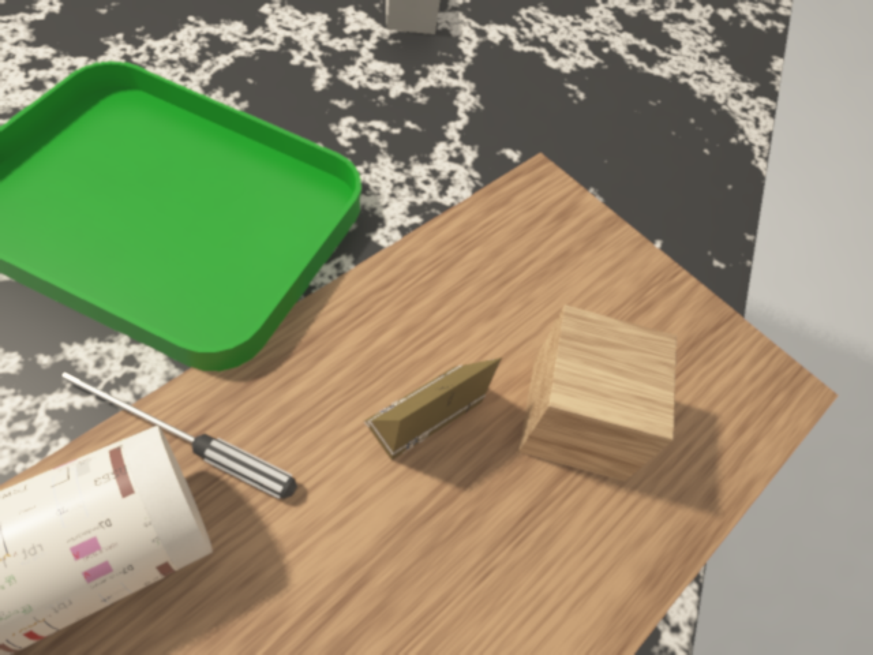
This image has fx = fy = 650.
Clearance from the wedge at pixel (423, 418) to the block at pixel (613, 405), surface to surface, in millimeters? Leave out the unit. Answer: 26
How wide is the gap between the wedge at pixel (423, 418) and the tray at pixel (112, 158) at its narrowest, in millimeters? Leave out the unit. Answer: 74
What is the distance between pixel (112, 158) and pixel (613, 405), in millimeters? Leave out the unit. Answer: 357
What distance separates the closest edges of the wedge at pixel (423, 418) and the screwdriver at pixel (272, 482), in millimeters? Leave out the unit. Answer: 48
